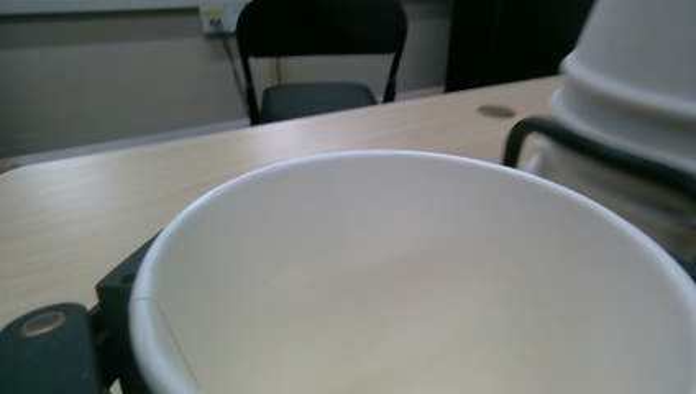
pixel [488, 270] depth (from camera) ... 3.7 in.
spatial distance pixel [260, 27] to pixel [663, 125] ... 36.1 in.
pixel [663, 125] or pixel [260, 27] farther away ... Pixel [260, 27].
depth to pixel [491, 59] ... 54.5 in.
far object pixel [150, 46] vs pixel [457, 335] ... Pixel [150, 46].
